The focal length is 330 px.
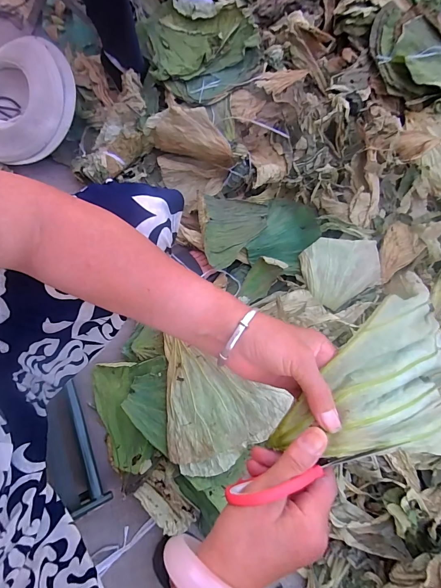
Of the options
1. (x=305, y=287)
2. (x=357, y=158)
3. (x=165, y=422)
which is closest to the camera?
(x=165, y=422)

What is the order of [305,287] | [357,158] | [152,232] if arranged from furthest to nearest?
1. [357,158]
2. [305,287]
3. [152,232]

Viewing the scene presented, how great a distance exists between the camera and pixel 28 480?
0.41 meters

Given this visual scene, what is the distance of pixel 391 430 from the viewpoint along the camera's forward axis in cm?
26.6

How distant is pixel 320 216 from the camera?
0.81 metres

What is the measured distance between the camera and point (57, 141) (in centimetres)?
83.8

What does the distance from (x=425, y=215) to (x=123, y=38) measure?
92.9 cm

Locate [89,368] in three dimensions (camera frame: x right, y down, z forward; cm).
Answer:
(-29.1, 16.6, 72.6)

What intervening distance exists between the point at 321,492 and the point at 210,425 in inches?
15.83

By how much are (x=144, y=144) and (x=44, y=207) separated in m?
0.67

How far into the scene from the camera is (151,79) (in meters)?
0.90

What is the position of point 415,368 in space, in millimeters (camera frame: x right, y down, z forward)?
(171, 65, 286)

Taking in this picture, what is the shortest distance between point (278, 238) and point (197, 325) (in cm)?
57.4

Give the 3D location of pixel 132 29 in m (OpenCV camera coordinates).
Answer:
(-0.231, -0.692, 0.853)

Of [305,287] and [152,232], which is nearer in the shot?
[152,232]

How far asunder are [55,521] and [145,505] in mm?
269

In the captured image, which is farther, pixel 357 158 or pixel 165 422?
pixel 357 158

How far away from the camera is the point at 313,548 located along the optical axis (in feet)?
0.74

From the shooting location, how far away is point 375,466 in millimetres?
635

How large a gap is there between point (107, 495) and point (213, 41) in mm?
1133

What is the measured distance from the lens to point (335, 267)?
0.75 metres

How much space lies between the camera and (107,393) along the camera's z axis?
27.99 inches

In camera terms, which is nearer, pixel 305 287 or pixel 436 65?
pixel 305 287
